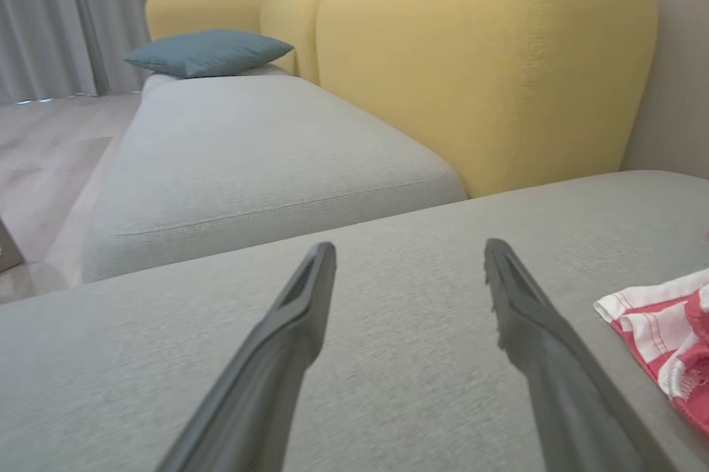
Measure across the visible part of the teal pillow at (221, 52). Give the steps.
True size: about 65.6 cm
Edges: (124, 59), (292, 47)
Apparent size = sqrt((292 - 124)^2 + (59 - 47)^2) = 168 px
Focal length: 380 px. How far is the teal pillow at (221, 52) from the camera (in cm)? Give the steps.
Depth = focal length * true size / apparent size = 380 * 65.6 / 168 = 148.4 cm
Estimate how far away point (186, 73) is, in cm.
131.7
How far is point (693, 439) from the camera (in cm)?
18.4
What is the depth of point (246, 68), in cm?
147.4
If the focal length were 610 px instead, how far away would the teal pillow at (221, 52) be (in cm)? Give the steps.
Depth = focal length * true size / apparent size = 610 * 65.6 / 168 = 238.2 cm
